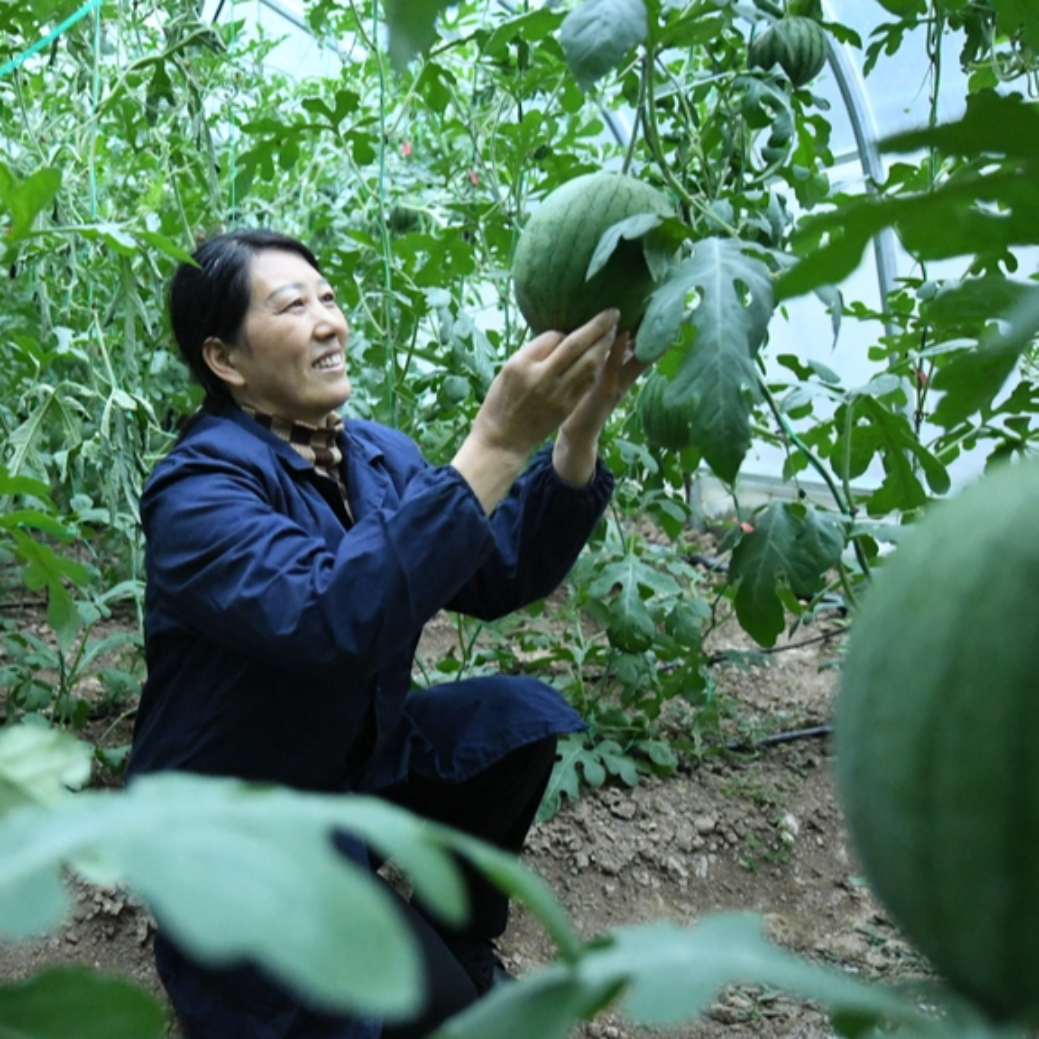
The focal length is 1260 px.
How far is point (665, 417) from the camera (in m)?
2.08
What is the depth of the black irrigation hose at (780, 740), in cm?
386.0
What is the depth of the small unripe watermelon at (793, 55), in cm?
216.0
